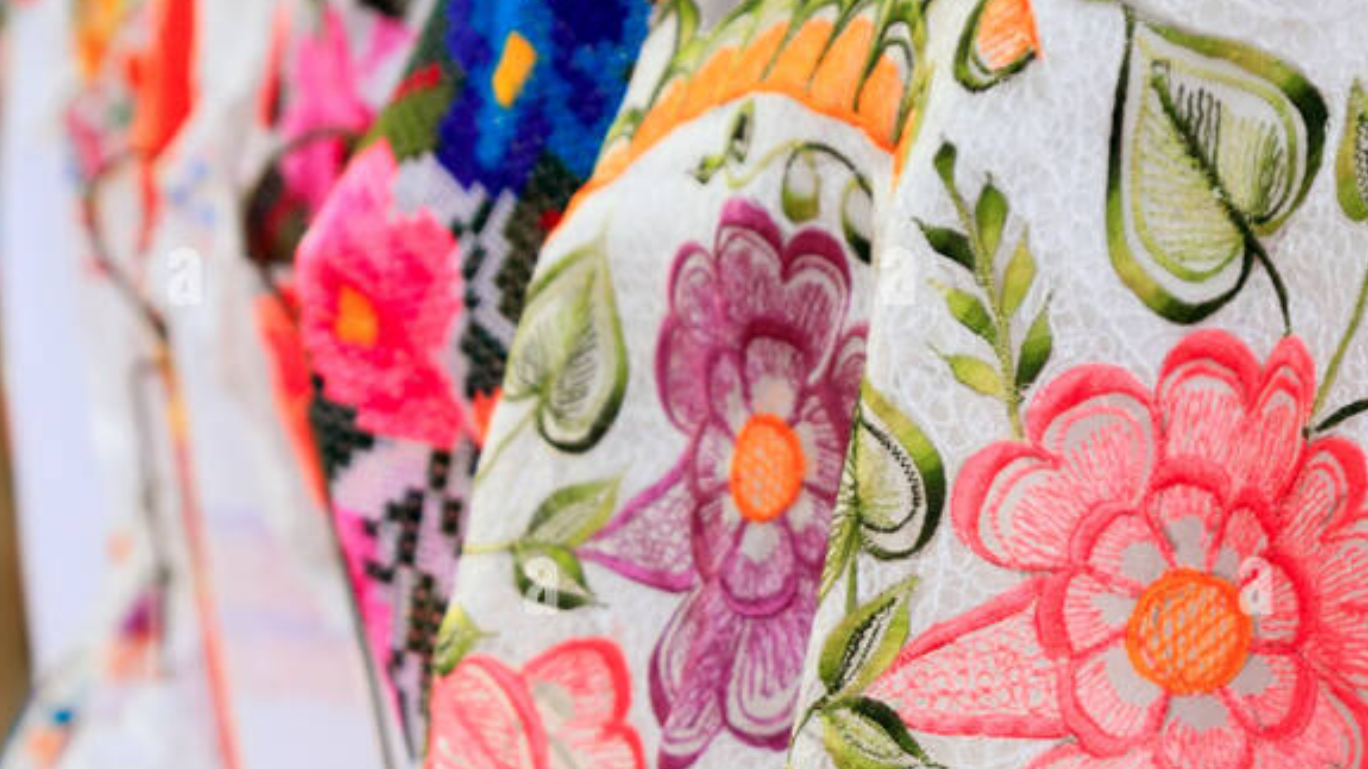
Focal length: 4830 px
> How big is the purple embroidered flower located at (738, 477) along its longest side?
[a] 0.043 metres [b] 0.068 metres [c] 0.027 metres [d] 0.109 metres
[d]
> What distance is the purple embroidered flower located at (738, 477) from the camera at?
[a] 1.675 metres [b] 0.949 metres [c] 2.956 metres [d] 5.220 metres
[b]
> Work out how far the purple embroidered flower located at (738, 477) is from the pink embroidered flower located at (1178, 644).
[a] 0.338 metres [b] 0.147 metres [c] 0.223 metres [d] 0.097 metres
[b]
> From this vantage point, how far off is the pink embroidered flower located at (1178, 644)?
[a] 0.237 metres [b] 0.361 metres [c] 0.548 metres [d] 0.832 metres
[d]
